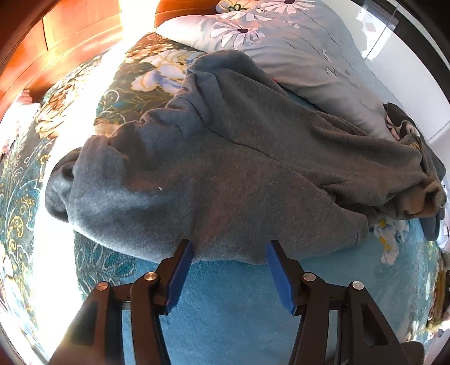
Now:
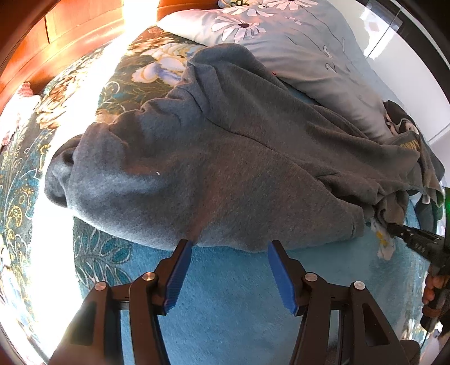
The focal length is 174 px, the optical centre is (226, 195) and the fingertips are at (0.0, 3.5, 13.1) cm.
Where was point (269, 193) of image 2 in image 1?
[273, 205]
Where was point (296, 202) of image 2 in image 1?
[301, 213]
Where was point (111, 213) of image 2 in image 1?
[114, 230]
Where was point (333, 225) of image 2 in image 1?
[338, 234]
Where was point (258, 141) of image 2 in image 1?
[261, 151]
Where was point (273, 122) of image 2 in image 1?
[276, 130]
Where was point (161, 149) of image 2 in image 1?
[162, 161]
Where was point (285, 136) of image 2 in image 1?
[288, 143]
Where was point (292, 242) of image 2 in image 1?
[297, 253]
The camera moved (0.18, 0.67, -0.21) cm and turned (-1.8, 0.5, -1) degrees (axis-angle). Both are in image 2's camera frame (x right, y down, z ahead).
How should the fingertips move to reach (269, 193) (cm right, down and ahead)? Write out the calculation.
Match in image 1: (273, 205)
Lens distortion: small
Without the rotation = (273, 205) rotated by (1.8, -0.5, 1) degrees = (271, 200)
Disparity in y = 200 - 193 = 7 px, too small to triangulate
Depth: about 14.4 cm
Right of the camera = (x - centre x) * depth / focal length = (269 - 226) * 14.4 / 174 = 3.6 cm
Down from the camera = (y - centre y) * depth / focal length = (193 - 195) * 14.4 / 174 = -0.2 cm
From the fingertips = (right, down, depth) - fingertips = (3.6, -0.2, 14.4) - (0.0, 3.5, 13.1) = (3.6, -3.7, 1.3) cm
Between the fingers? no
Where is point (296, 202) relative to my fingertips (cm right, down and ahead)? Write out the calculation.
Match in image 1: (301, 213)
Lens distortion: small
Without the rotation = (301, 213) rotated by (1.8, -0.5, 1) degrees = (299, 209)
Disparity in y = 209 - 202 = 7 px, too small to triangulate
Depth: about 14.9 cm
Right of the camera: about 6.4 cm
Down from the camera: about 0.6 cm
From the fingertips = (right, down, depth) - fingertips = (6.4, 0.6, 14.9) - (0.0, 3.5, 13.1) = (6.4, -2.9, 1.8) cm
Between the fingers? no
